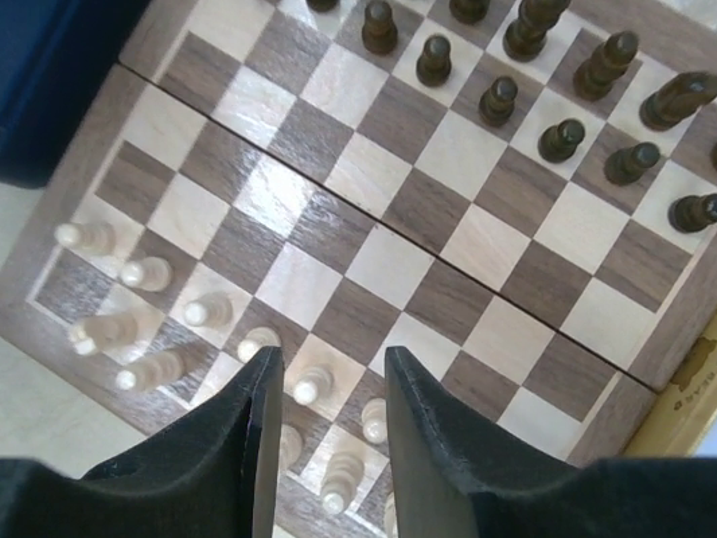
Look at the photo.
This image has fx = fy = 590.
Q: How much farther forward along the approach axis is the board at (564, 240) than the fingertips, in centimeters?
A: 9.6cm along the approach axis.
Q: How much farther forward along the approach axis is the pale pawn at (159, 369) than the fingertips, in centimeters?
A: 5.1cm along the approach axis.
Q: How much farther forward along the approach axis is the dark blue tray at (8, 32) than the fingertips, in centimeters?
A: 21.6cm along the approach axis.
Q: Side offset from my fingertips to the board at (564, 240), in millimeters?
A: 99mm to the right.
